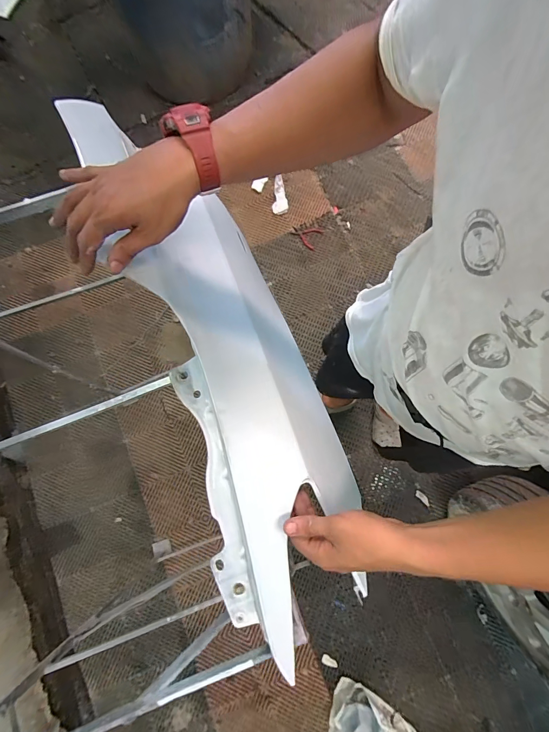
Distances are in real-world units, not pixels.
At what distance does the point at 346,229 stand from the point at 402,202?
27.6 cm

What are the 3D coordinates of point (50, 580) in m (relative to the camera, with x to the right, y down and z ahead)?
(-0.939, 0.896, 1.444)

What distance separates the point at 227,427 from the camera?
1.371 ft

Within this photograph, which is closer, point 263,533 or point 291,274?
point 263,533

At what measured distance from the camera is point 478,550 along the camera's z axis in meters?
0.328

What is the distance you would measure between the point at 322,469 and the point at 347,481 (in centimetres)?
4.5

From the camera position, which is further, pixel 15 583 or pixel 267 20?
pixel 267 20

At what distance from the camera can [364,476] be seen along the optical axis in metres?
1.353

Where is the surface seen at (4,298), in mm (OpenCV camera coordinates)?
(-1181, -297, 1511)

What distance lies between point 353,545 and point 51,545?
54.75 inches

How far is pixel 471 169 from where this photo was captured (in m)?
0.238

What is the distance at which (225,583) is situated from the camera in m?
0.402

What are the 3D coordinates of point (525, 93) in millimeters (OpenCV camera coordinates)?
(137, -148, 188)

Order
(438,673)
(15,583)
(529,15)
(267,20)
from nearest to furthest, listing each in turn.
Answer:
(529,15) < (438,673) < (15,583) < (267,20)

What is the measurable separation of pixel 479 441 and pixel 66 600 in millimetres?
1527

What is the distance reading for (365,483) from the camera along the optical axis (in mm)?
1345

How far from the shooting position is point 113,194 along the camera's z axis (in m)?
0.338

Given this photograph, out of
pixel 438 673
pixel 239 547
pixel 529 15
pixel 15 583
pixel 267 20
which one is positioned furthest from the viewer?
pixel 267 20

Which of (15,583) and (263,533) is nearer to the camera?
(263,533)

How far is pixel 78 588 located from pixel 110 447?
1.660 feet

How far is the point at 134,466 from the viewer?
137.2 cm

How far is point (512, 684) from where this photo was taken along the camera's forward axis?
116.3cm

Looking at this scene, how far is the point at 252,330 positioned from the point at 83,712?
181.6 cm
